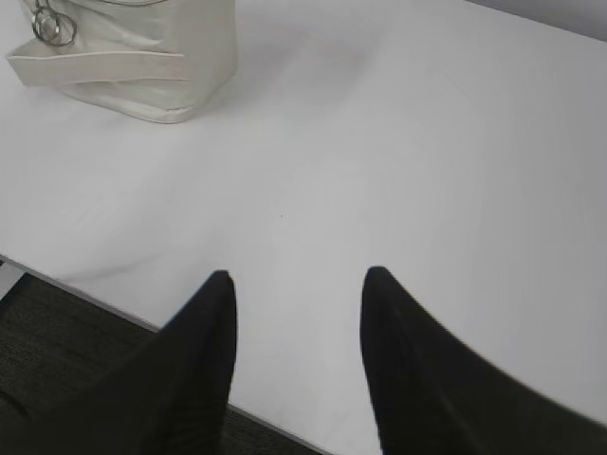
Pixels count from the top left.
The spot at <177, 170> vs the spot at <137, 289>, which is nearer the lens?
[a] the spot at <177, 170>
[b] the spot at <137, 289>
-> [b]
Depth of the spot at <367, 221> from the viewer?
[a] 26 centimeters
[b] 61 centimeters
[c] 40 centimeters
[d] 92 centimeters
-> [c]
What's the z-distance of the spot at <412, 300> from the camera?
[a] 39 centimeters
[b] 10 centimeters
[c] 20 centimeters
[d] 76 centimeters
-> [b]
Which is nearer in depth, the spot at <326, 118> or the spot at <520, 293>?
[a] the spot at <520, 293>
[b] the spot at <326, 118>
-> [a]
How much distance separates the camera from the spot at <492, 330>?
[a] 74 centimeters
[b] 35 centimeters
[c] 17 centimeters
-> [b]
